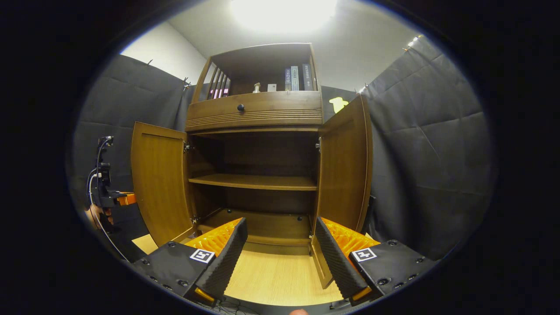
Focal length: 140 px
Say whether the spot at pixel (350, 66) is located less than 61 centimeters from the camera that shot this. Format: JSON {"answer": false}
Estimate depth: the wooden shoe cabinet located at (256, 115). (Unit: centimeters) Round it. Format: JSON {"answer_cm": 46}
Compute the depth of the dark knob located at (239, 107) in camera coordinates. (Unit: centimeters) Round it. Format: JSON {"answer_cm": 45}
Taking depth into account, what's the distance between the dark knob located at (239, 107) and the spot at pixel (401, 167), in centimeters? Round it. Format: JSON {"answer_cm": 96}
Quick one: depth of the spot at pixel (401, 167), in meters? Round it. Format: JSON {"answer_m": 0.64}
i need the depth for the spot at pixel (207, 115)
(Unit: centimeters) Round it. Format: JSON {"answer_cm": 48}
